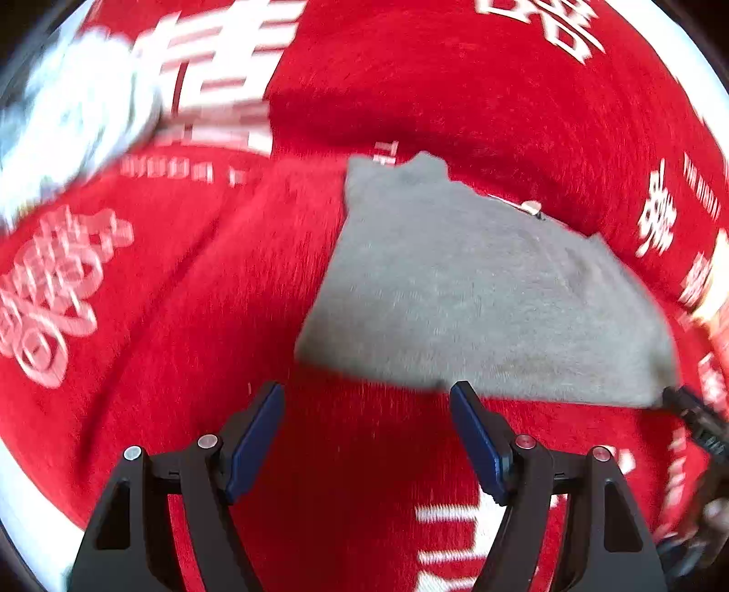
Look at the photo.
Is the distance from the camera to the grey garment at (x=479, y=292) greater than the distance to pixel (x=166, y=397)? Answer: Yes
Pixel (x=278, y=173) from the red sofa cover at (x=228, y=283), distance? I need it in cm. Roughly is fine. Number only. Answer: 22
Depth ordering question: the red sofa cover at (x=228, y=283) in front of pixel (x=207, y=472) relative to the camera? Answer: No
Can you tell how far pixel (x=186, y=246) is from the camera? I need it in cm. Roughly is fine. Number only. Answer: 20
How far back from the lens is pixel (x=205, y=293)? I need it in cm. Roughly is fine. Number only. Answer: 17
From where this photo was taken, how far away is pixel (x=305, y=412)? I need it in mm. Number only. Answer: 125
